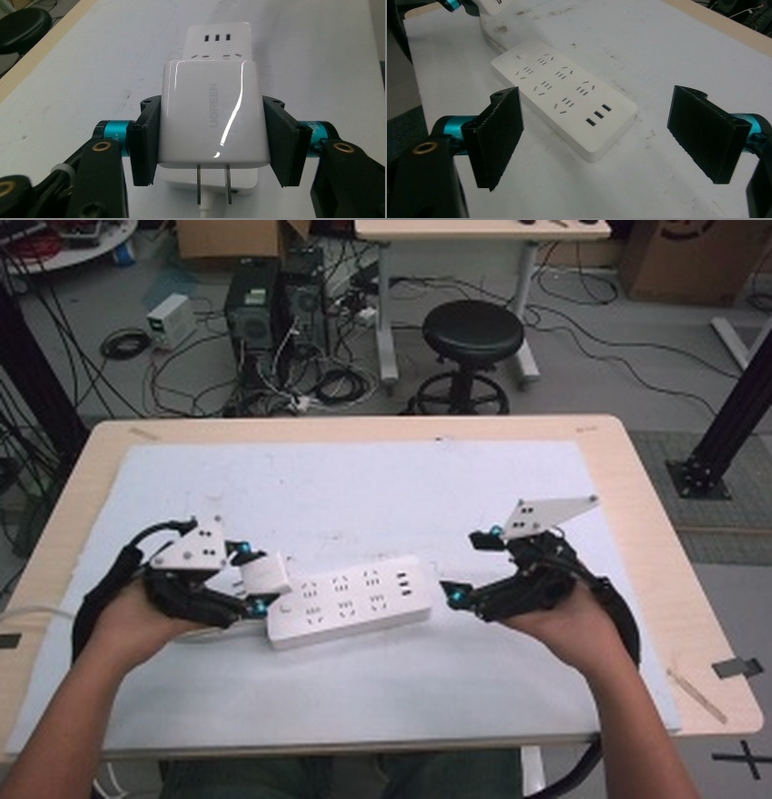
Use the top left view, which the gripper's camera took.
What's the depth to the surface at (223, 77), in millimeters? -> about 98 millimeters
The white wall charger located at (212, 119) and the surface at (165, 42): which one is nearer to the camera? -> the white wall charger located at (212, 119)
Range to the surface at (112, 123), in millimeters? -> about 86 millimeters
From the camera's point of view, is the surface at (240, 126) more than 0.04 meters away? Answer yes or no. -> yes
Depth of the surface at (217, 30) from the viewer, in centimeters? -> about 26.9 centimeters
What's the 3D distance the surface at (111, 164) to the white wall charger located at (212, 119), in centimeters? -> about 4.7 centimeters
